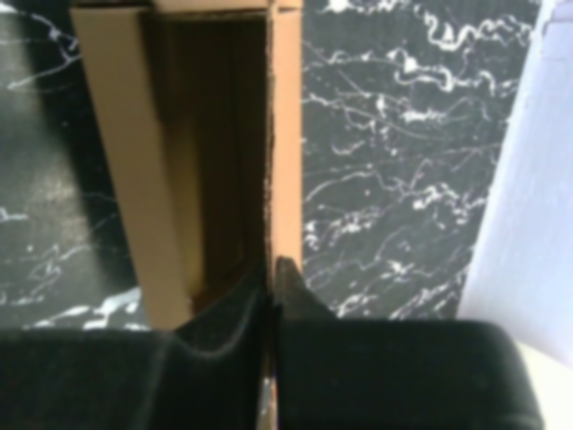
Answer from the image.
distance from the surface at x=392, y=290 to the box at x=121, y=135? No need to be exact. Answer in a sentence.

The Euclidean distance from the surface at x=392, y=290 to the box at x=121, y=135 measures 15 in.

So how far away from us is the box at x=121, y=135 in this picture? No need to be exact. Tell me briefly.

The box at x=121, y=135 sits 7 in from the camera.

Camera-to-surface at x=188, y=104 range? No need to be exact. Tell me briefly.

The surface at x=188, y=104 is at a depth of 7 in.

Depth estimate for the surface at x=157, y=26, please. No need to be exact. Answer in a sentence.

From the viewpoint of this photo, the surface at x=157, y=26 is 6 in away.

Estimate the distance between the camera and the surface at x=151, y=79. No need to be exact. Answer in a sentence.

Measured from the camera, the surface at x=151, y=79 is 6 in away.

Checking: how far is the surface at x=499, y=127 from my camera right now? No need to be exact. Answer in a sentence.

The camera is separated from the surface at x=499, y=127 by 20 in.

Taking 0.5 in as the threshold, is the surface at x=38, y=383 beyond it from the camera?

Yep.

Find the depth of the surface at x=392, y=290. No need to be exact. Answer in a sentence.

From where the picture was taken, the surface at x=392, y=290 is about 19 in away.

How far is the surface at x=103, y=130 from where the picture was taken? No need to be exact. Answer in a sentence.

Along the camera's viewing axis, the surface at x=103, y=130 is 7 in out.

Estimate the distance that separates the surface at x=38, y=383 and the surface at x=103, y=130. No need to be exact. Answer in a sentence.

The estimated distance from the surface at x=103, y=130 to the surface at x=38, y=383 is 6 in.

